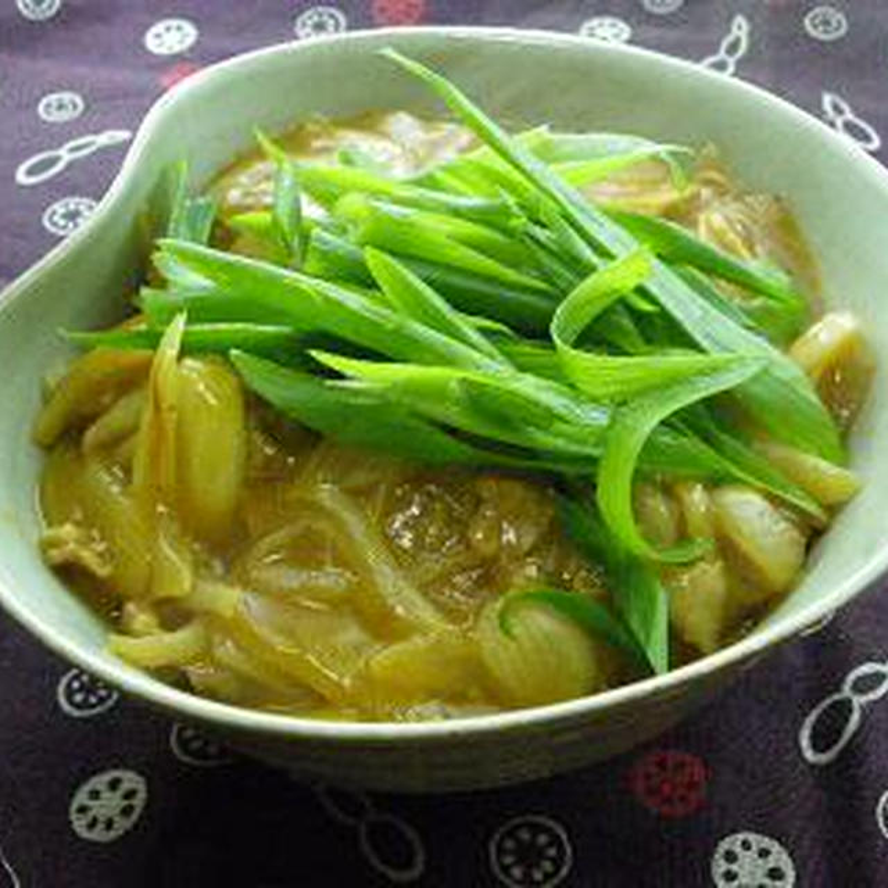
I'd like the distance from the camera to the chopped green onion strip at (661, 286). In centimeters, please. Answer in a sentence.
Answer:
The chopped green onion strip at (661, 286) appears at a camera distance of 42.8 cm.
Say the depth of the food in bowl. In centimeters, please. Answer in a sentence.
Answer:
The food in bowl lies at roughly 41.0 cm from the camera.
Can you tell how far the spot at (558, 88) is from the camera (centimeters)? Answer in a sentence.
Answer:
The distance between the lens and the spot at (558, 88) is 50.5 cm.
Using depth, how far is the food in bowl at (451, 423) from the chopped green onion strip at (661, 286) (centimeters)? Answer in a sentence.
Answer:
The distance from the food in bowl at (451, 423) to the chopped green onion strip at (661, 286) is 4.5 cm.
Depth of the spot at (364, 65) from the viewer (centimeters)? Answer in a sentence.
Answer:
The scene depth at the spot at (364, 65) is 50.6 cm.
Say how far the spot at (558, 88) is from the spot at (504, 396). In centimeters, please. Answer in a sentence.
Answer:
A straight line from the spot at (558, 88) to the spot at (504, 396) would be 11.7 cm long.
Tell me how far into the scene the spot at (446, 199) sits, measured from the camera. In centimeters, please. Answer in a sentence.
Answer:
The depth of the spot at (446, 199) is 44.4 cm.
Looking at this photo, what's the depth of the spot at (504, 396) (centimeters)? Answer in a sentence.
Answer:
The camera sees the spot at (504, 396) at a depth of 40.7 cm.
